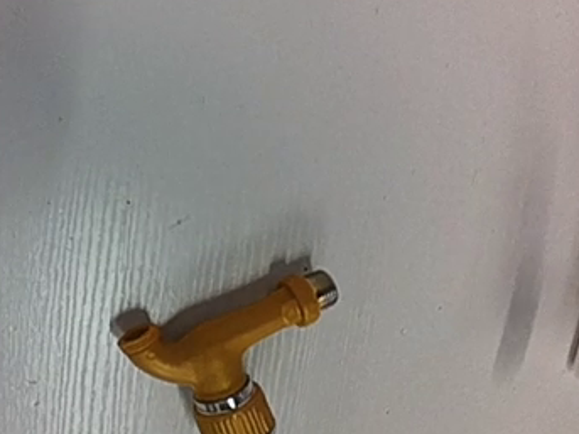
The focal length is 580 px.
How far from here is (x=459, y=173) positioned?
1.155 feet

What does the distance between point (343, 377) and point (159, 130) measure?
7.25 inches

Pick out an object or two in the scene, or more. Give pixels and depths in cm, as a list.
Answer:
- brass-gold faucet [220, 353]: 26.8 cm

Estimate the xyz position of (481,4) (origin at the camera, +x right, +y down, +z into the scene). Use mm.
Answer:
(127, -132, 339)

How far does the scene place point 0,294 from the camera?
0.766 ft

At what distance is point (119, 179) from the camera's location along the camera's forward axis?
0.251 metres

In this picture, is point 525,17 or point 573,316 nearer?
point 525,17

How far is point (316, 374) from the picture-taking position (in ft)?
1.076

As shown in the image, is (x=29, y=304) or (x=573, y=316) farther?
(x=573, y=316)

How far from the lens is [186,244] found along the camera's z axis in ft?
0.894

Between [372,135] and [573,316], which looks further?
[573,316]

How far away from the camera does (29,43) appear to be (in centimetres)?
22.0

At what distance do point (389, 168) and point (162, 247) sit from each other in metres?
0.136

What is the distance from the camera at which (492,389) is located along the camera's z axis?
41.9cm

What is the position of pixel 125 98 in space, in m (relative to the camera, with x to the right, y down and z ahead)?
(-0.072, -0.053, 0.245)

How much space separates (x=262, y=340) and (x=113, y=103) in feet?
0.481

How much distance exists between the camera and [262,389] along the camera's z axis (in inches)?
12.29

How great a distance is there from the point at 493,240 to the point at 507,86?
0.336 feet
